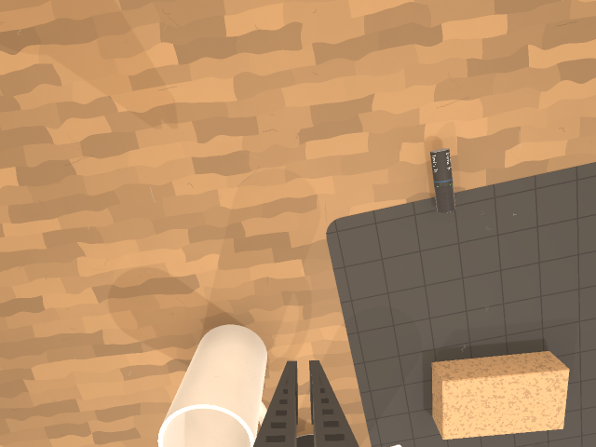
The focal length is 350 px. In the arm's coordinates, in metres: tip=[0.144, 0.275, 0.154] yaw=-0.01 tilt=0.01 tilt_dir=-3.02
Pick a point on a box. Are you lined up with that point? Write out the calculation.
Box: pixel (499, 395)
Where the gripper would land: (301, 256)
Offset right in the image ≈ 0.174 m
Offset up in the image ≈ -0.126 m
Image right, in the arm's axes = (cos(yaw), sin(yaw)) = (cos(-0.01), sin(-0.01)) = (1.000, -0.010)
Image up, in the arm's axes = (-sin(yaw), cos(yaw)) = (0.010, 1.000)
Move = offset right × image right + offset up × image up = 0.174 × (1.000, -0.010) + (-0.126) × (0.010, 1.000) = (0.173, -0.128) m
Goal = tip + move = (0.144, 0.275) + (0.173, -0.128) = (0.317, 0.147) m
Distance to move = √(0.173² + (-0.128)²) = 0.215 m
Lined up (within 0.02 m)? 0.215 ≥ 0.02, so no
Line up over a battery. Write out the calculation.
Battery: pixel (442, 180)
Where the gripper would land: (301, 256)
Offset right in the image ≈ 0.112 m
Offset up in the image ≈ 0.066 m
Image right, in the arm's axes = (cos(yaw), sin(yaw)) = (cos(-0.01), sin(-0.01)) = (1.000, -0.010)
Image up, in the arm's axes = (-sin(yaw), cos(yaw)) = (0.010, 1.000)
Move = offset right × image right + offset up × image up = 0.112 × (1.000, -0.010) + 0.066 × (0.010, 1.000) = (0.113, 0.065) m
Goal = tip + move = (0.144, 0.275) + (0.113, 0.065) = (0.257, 0.340) m
Distance to move = √(0.113² + 0.065²) = 0.130 m
Lined up before the move (within 0.02 m)? 0.130 ≥ 0.02, so no
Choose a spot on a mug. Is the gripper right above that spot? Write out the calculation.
Mug: pixel (220, 386)
Where the gripper would land: (301, 256)
Offset right in the image ≈ -0.060 m
Offset up in the image ≈ -0.068 m
Image right, in the arm's axes = (cos(yaw), sin(yaw)) = (cos(-0.01), sin(-0.01)) = (1.000, -0.010)
Image up, in the arm's axes = (-sin(yaw), cos(yaw)) = (0.010, 1.000)
Move = offset right × image right + offset up × image up = -0.060 × (1.000, -0.010) + (-0.068) × (0.010, 1.000) = (-0.061, -0.067) m
Goal = tip + move = (0.144, 0.275) + (-0.061, -0.067) = (0.083, 0.208) m
Distance to move = √((-0.061)² + (-0.067)²) = 0.091 m
Lined up (within 0.02 m)? 0.091 ≥ 0.02, so no
